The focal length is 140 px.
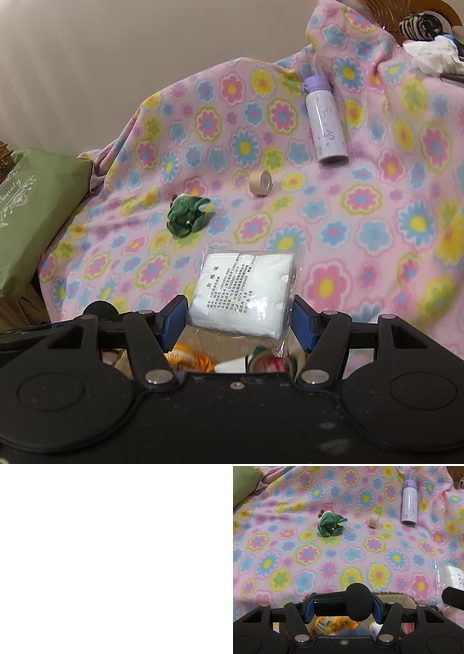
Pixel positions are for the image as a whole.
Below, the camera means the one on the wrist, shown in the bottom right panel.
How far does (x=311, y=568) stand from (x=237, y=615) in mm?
234

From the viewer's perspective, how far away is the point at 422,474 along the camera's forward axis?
44.2cm

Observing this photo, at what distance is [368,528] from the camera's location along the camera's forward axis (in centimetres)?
47.4

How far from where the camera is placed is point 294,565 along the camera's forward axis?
0.318 m

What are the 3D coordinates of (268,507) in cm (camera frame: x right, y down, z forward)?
(-30.4, -20.2, 45.5)

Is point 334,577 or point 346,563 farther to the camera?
point 346,563

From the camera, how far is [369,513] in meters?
0.531

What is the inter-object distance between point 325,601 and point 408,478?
617 mm

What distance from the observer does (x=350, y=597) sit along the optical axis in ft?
0.402

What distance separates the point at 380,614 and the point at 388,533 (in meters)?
0.404

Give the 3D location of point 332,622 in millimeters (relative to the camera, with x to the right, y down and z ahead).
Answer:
(-28, 112, 239)

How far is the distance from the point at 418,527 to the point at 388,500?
15.8cm

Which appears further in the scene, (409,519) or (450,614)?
(409,519)

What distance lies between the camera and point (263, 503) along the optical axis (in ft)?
1.448

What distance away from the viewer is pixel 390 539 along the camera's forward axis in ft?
1.422

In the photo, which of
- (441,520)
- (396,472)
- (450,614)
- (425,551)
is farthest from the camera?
(396,472)

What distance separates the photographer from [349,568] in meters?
0.319
